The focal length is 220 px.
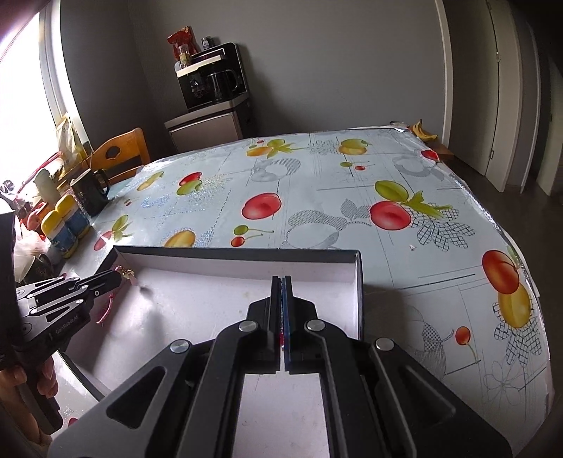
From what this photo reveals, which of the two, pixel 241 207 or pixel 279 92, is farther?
pixel 279 92

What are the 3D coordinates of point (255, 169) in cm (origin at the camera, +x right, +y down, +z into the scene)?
(-4.3, -11.2, 38.1)

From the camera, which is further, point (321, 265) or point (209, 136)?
point (209, 136)

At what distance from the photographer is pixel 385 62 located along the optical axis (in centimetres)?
84.7

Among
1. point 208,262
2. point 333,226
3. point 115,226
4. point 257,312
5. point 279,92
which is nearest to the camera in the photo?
point 257,312

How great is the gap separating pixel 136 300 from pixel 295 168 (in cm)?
30.6

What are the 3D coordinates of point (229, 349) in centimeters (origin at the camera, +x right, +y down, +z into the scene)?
(-1.7, 4.1, 6.5)

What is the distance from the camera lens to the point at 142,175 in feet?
1.73

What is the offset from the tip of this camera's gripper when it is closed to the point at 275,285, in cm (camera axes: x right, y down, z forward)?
(-0.3, -0.8, -1.5)

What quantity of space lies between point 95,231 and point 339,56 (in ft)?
4.39

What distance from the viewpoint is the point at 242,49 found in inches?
35.69

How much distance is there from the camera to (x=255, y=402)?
117 millimetres

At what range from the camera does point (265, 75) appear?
3.343 ft

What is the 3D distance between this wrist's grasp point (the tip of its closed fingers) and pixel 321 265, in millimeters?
53

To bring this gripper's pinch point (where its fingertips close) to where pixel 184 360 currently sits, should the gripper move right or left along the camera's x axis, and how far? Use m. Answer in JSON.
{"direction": "left", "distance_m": 0.033}

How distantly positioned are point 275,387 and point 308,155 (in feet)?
1.19

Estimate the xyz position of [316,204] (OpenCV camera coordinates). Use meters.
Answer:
(0.048, -0.033, 0.271)

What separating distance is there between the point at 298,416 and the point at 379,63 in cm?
143.6

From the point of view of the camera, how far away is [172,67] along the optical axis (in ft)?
3.17

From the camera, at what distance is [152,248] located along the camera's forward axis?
0.678 ft

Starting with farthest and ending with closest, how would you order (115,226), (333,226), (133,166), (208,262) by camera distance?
(133,166), (115,226), (333,226), (208,262)

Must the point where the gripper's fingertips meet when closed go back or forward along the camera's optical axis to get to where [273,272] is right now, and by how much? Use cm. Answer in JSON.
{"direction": "forward", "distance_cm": 5.7}

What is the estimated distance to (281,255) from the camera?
0.565 ft

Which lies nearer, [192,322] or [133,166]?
[192,322]

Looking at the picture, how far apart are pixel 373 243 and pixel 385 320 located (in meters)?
0.08

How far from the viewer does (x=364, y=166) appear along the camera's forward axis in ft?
1.05

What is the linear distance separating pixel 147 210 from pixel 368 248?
38.1 centimetres
